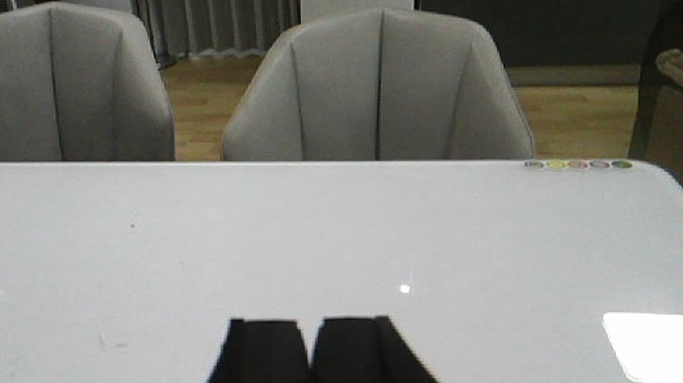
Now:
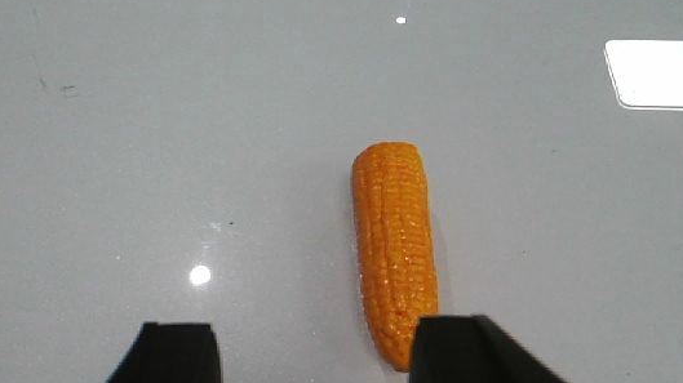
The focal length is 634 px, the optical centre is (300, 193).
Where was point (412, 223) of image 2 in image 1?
out of view
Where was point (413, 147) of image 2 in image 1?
out of view
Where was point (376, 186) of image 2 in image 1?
out of view
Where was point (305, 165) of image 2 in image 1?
out of view
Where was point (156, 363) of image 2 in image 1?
on the gripper
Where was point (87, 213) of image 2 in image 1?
out of view
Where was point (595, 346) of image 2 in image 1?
out of view
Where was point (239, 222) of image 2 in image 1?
out of view
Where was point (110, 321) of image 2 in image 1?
out of view
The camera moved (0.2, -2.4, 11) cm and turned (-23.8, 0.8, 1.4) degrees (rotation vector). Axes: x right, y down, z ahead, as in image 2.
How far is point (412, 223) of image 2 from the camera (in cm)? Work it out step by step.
In image 1: out of view, so can't triangulate
Estimated depth ≈ 33.6 cm
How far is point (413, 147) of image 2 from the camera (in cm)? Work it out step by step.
In image 1: out of view, so can't triangulate
Estimated depth ≈ 37.2 cm
